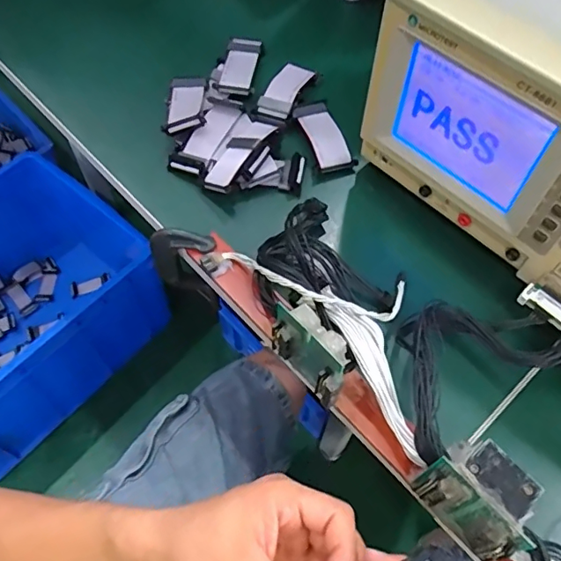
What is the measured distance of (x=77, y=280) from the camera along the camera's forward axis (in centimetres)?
135.5

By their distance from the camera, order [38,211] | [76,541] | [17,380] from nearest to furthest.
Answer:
[76,541]
[17,380]
[38,211]

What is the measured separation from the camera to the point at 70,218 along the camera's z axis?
4.348 feet

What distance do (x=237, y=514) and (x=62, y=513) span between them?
12.6 centimetres

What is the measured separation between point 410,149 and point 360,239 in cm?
8.9

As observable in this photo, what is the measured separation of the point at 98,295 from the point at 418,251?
714 mm

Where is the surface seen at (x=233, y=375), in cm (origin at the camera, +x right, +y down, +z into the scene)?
(-5.8, 11.8, 64.3)

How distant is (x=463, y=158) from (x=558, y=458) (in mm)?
237

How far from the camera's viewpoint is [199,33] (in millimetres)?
897

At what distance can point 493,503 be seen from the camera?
287 millimetres

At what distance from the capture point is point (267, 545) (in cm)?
29.9

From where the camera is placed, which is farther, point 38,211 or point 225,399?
point 38,211

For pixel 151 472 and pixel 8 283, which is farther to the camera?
pixel 8 283

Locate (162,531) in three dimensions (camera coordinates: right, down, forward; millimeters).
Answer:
(-70, 149, 307)

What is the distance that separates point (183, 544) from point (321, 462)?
0.85 m

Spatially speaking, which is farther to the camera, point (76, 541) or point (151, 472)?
point (151, 472)

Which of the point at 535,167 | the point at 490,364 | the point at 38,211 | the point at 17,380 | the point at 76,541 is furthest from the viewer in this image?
the point at 38,211

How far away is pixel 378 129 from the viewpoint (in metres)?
0.45

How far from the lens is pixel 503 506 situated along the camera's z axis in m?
0.28

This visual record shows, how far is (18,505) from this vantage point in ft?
1.17

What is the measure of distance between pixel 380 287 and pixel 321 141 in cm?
16.6

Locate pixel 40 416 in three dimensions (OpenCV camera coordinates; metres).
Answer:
(-0.487, 0.276, 1.054)

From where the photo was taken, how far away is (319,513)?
12.03 inches
